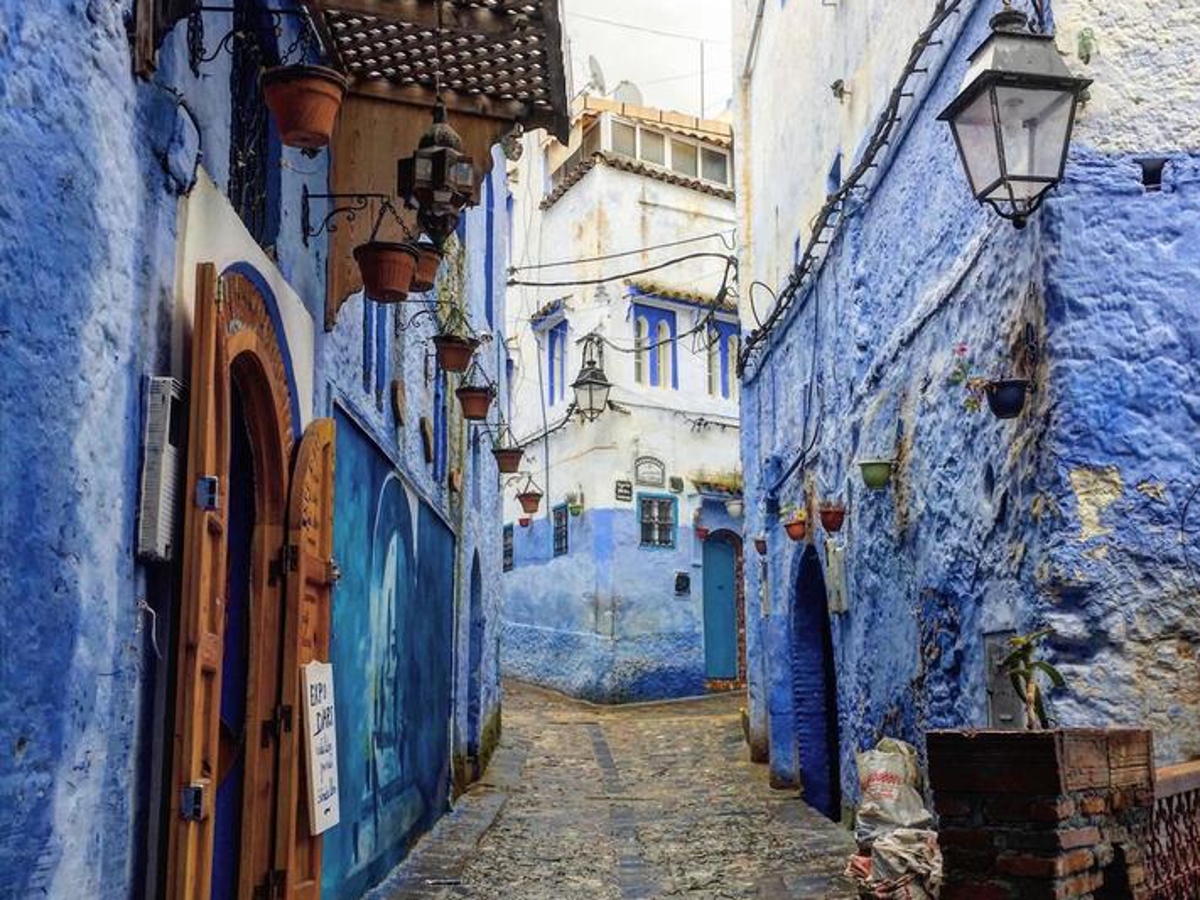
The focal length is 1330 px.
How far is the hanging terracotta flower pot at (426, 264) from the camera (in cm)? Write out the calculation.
Endpoints: (428, 242), (422, 294)
Real size ~ 27.9 cm
Size in the image = sqrt((428 - 422)**2 + (294 - 242)**2) = 52 px
Depth = focal length * real size / size in the image = 1330 * 27.9 / 52 = 713.6 cm
